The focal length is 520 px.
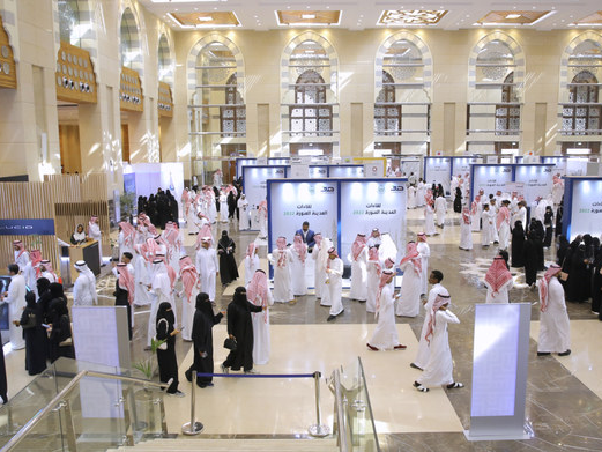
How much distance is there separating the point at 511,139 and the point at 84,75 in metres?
22.4

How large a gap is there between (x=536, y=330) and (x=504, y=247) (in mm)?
6343

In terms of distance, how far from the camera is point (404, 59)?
30852mm

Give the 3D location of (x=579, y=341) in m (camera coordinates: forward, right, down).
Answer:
(7.27, 3.94, 1.64)

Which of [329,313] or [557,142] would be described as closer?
[329,313]

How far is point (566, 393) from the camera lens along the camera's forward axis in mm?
5782

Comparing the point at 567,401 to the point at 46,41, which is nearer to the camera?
the point at 567,401

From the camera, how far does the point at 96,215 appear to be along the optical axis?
11437 mm

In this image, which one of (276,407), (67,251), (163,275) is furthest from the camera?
(67,251)

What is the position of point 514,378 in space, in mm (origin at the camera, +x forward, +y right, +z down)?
(5020, 2086, 1487)

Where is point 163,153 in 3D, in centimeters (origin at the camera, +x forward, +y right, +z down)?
(2846, -751, -398)

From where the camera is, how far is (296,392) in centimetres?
567

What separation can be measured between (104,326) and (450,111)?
26179 mm

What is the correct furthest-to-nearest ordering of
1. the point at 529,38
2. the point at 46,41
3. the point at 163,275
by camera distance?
the point at 529,38 > the point at 46,41 > the point at 163,275

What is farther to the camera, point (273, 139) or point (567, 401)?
point (273, 139)

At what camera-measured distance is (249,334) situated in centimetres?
636

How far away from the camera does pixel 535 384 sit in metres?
6.02

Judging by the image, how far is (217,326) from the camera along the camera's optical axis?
8133 mm

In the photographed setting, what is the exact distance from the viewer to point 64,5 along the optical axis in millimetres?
15748

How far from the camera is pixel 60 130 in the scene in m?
28.1

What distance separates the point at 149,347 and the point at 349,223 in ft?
15.3

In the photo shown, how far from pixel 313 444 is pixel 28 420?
216 centimetres

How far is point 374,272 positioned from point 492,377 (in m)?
3.84
